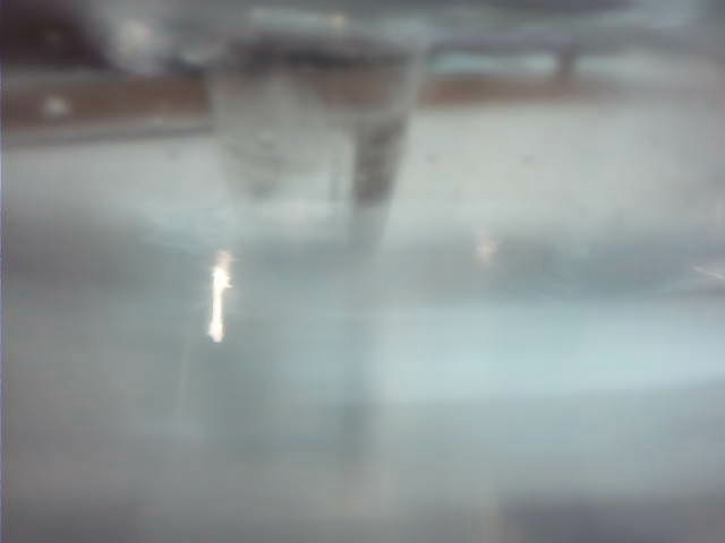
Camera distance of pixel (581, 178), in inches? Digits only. 15.5
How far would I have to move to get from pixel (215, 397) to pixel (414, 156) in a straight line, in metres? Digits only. 0.263
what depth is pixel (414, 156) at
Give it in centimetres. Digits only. 39.9
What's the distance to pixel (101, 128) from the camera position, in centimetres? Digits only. 38.2
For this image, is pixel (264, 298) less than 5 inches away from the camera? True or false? False.
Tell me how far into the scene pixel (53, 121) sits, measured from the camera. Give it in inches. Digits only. 15.2
